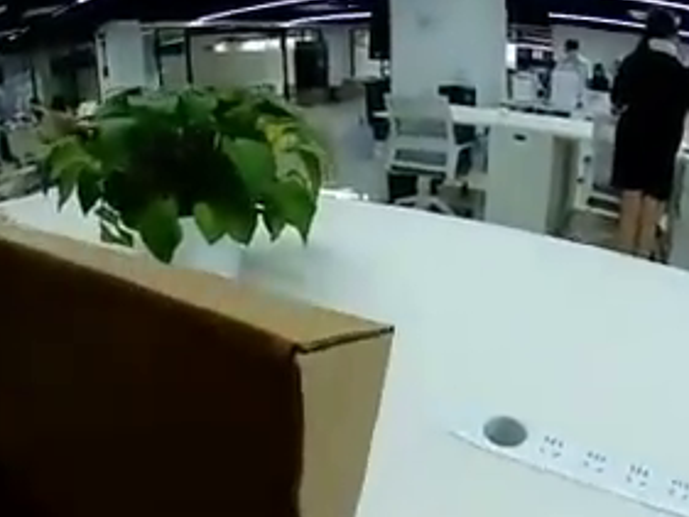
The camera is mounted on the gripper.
lens-to-white power strip at (x=604, y=466) distance (meters): 0.37
measured distance the point at (x=305, y=8) to the potted plant at (x=187, y=160) (meters): 5.89
proximity winner the potted plant at (x=187, y=160) vs the point at (x=334, y=3): potted plant at (x=187, y=160)
shallower of the point at (x=611, y=221) and the point at (x=339, y=295): point at (x=339, y=295)
the point at (x=565, y=236) depth from viewpoint (meters): 3.10
nearest pick (the point at (x=609, y=150), the point at (x=25, y=143)): point at (x=609, y=150)
depth of the point at (x=305, y=8) (meters): 5.70
